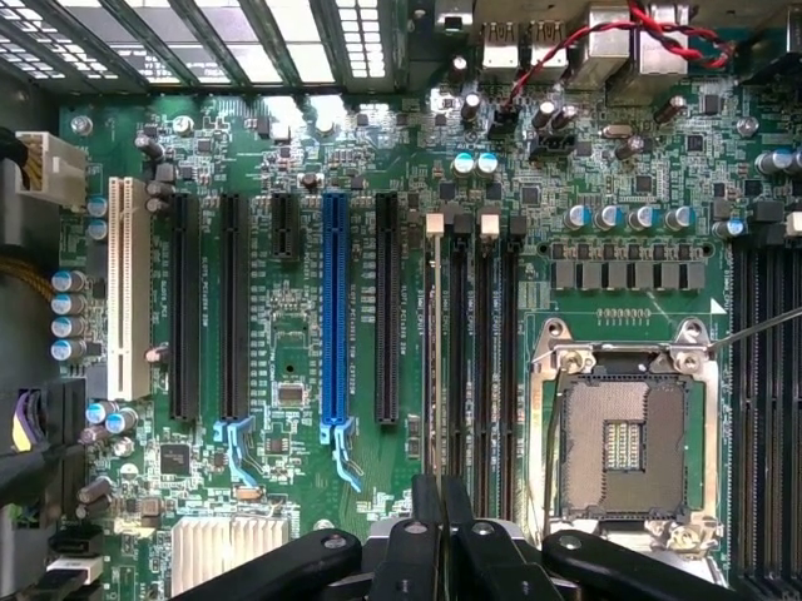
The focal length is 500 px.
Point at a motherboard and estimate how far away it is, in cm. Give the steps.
Location: (327, 299)
Opposite edges: (53, 349), (730, 329)
Size in pixels = sqrt((730 - 53)**2 + (349 - 329)**2) = 677 px
Actual size ~ 27.1 cm
Depth = focal length * actual size / size in pixels = 500 * 27.1 / 677 = 20.0 cm
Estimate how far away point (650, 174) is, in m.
0.199
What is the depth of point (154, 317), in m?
0.200
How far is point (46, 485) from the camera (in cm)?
15.3
